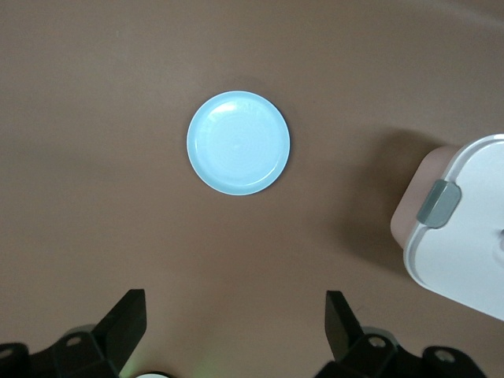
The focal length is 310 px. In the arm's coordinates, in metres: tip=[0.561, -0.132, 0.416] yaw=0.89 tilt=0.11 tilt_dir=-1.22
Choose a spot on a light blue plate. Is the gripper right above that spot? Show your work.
Light blue plate: pixel (239, 141)
Spot straight below the gripper: (261, 185)
Offset right in the image: about -0.041 m
Offset up in the image: about 0.080 m
Image right, in the arm's axes = (cos(yaw), sin(yaw)) = (cos(0.89), sin(0.89)) = (0.629, 0.777)
Image up, in the arm's axes = (-sin(yaw), cos(yaw)) = (-0.777, 0.629)
Move = offset right * image right + offset up * image up = -0.041 * (0.629, 0.777) + 0.080 * (-0.777, 0.629) = (-0.088, 0.018) m
Goal = tip + move = (0.561, -0.132) + (-0.088, 0.018) = (0.473, -0.114) m
Length of the move = sqrt((-0.088)^2 + 0.018^2) = 0.090 m
Lined up (within 0.02 m)? 0.090 >= 0.02, so no
